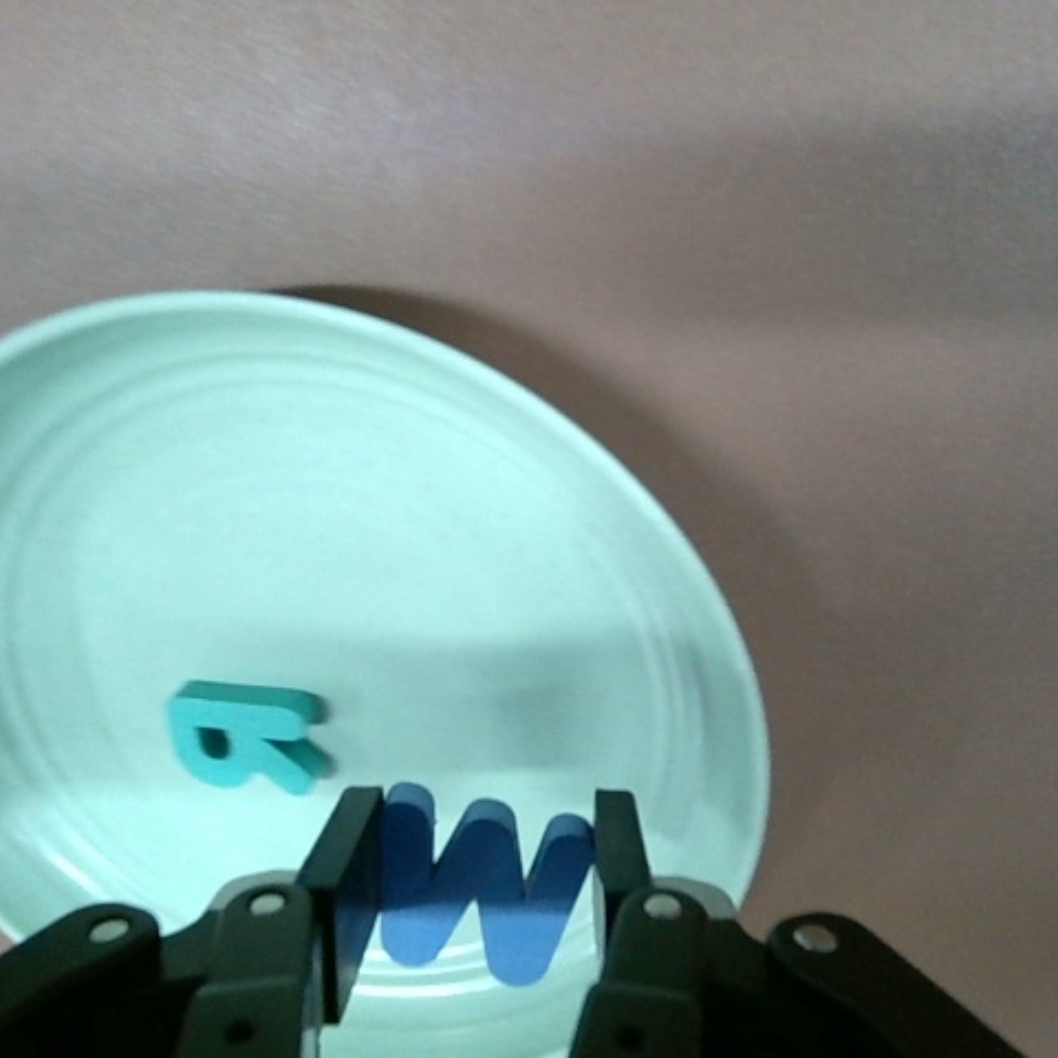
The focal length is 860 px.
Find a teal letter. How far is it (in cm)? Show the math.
Position in the image: (250, 735)
Edges: (170, 731), (309, 742)
Size in pixels = sqrt((309 - 170)**2 + (742 - 731)**2) = 139 px
Real size ~ 3.2 cm
Depth = focal length * real size / size in pixels = 860 * 3.2 / 139 = 19.8 cm
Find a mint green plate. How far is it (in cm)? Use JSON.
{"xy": [91, 505], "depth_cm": 18.8}
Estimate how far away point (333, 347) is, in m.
0.16
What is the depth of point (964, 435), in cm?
16.4
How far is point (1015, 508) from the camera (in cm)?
16.8
